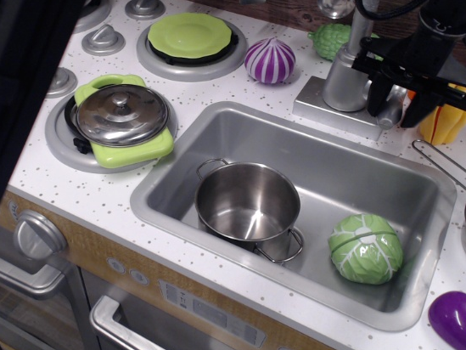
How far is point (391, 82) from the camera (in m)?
0.433
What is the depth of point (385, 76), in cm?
43.2
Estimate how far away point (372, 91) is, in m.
0.450
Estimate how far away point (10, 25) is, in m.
0.141
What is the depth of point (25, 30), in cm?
14.4
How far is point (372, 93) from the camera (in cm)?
45.1
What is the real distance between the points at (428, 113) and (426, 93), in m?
0.019
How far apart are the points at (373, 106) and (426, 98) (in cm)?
4.7
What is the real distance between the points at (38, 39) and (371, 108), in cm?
37.6
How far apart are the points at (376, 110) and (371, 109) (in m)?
0.005
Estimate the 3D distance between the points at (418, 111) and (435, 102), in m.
0.018
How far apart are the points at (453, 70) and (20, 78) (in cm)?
37.6
